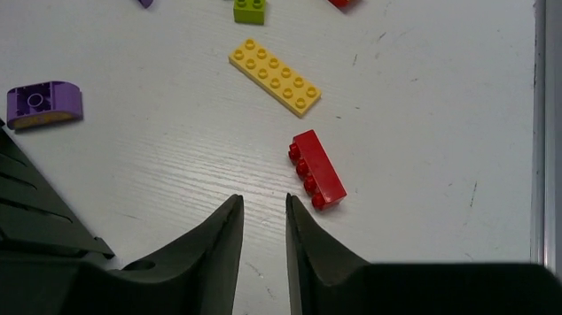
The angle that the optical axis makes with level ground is 71 degrees.
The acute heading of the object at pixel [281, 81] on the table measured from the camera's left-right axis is 41 degrees.
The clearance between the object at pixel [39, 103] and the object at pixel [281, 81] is 14.4 cm.
